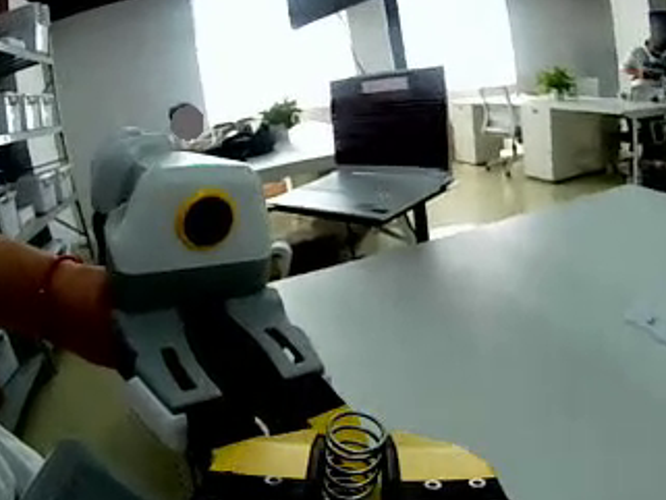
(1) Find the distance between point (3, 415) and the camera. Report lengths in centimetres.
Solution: Looks like 130.3cm.
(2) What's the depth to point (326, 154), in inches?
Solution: The camera is 85.2in from point (326, 154).
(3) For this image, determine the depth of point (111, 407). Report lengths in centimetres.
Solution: Estimated at 155.0cm.
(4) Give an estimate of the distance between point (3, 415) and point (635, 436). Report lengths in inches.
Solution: Estimated: 76.5in.
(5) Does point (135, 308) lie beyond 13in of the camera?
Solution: No
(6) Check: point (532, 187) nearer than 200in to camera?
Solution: Yes
